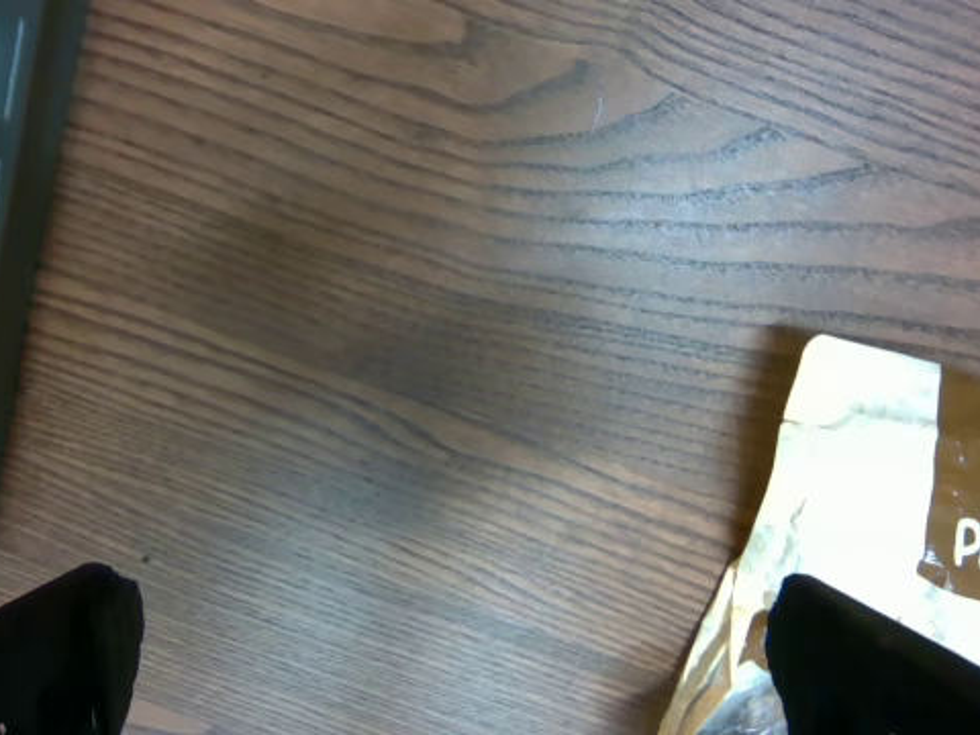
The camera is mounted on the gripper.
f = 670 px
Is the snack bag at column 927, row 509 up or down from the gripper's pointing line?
Move down.

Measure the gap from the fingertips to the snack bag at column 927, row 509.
Estimated at 200 millimetres.

